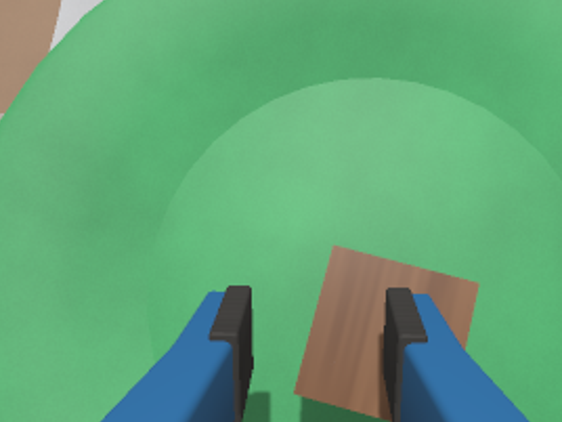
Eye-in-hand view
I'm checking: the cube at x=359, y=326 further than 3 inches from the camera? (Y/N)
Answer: Y
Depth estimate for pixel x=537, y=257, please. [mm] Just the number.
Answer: 176
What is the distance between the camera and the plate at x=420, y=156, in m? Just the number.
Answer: 0.187
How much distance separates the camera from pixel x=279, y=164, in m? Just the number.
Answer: 0.191
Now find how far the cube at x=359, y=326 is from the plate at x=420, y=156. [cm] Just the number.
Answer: 6.9
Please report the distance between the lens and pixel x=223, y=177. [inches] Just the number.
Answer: 7.5
